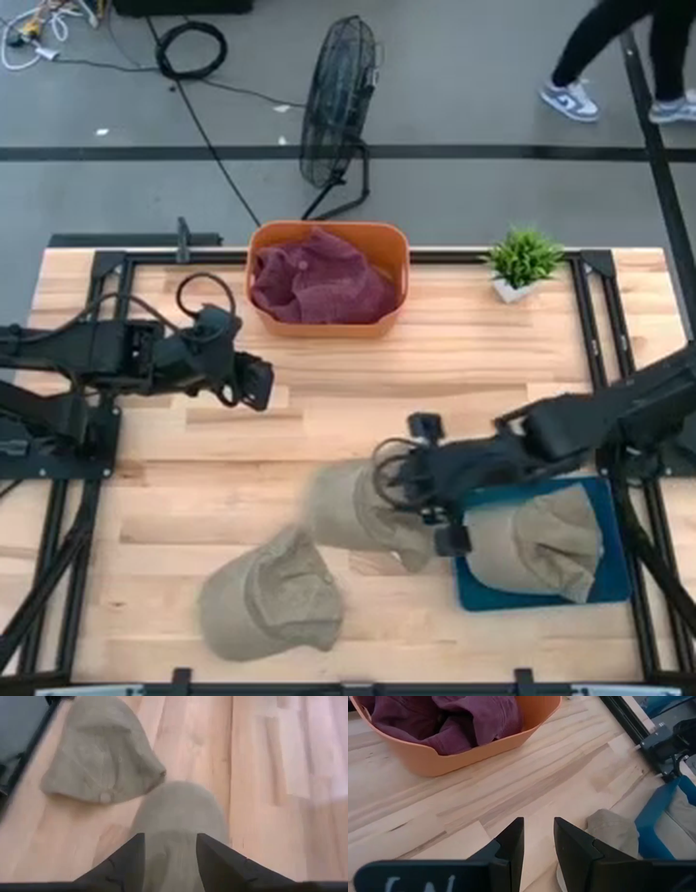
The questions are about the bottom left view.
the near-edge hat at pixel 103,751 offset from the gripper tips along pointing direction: 21.6 centimetres
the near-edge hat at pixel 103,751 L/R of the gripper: left
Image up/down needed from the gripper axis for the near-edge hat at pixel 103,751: up
